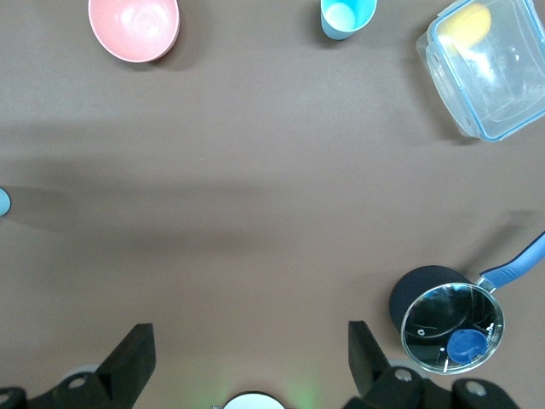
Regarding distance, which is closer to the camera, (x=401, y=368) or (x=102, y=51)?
(x=401, y=368)

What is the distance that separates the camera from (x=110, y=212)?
0.604 metres

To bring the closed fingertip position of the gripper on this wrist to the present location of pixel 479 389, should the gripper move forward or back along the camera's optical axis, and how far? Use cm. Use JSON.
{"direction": "back", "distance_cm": 7.0}

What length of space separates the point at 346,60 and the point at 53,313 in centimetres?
72.8

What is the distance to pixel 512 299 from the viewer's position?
0.621 metres

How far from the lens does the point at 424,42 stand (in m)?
0.517

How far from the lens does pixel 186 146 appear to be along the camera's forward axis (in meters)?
0.576

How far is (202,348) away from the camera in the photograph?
66.1 centimetres

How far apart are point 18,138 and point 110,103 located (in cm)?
18.1

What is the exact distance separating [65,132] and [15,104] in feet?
0.306

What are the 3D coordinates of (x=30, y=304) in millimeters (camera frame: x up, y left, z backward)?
(-196, 485, -648)

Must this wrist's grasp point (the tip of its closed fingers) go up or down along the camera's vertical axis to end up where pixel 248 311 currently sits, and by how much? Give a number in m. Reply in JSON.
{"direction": "down", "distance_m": 0.146}

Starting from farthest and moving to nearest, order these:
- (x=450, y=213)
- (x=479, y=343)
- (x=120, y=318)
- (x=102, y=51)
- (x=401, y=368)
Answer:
(x=120, y=318)
(x=450, y=213)
(x=102, y=51)
(x=479, y=343)
(x=401, y=368)

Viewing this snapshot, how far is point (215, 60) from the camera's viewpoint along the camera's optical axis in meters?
0.544

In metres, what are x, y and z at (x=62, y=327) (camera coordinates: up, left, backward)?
(-0.246, 0.427, -0.658)

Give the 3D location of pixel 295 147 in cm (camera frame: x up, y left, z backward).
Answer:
(10.0, -3.7, -57.2)

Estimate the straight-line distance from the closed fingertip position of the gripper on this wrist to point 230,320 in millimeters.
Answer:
516

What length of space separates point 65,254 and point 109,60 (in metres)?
0.367

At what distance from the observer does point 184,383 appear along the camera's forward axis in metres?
0.680

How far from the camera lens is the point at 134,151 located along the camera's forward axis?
0.579 m

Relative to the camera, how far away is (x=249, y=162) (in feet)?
1.901

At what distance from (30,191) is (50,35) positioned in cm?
27.3

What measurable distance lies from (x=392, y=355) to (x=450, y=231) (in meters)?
0.274

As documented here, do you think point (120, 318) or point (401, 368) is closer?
point (401, 368)

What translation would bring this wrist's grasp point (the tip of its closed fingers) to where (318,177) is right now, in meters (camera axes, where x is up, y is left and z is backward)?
(0.109, -0.089, -0.418)

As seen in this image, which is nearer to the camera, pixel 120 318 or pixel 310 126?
pixel 310 126

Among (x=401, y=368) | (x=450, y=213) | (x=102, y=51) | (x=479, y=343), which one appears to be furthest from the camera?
(x=450, y=213)
